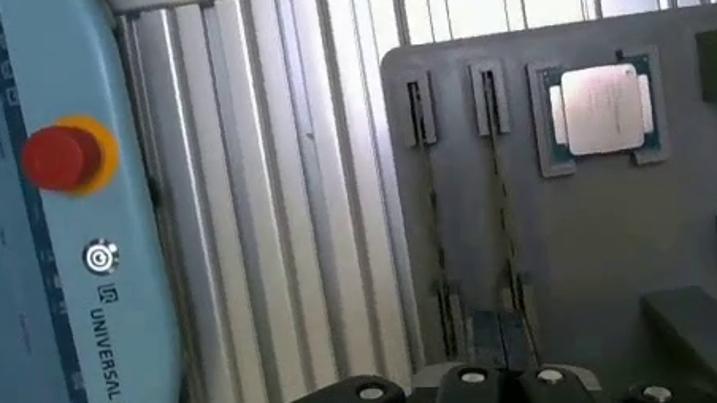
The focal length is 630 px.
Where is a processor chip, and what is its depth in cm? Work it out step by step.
Location: (600, 108)
Edge pixels: (549, 113), (651, 102)
Apparent span = √((651 - 549)² + (113 - 102)²) = 103 px
Physical span ≈ 5.1 cm
Depth = focal length · physical span / apparent span = 630 · 5.1 / 103 = 31.2 cm
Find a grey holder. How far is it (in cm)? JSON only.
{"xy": [609, 262], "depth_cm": 32.4}
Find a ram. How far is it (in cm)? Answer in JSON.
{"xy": [502, 210], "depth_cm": 32.2}
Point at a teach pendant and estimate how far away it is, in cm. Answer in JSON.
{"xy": [38, 227], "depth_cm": 29.8}
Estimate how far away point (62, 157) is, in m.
0.274
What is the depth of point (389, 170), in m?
0.336
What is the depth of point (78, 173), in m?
0.275
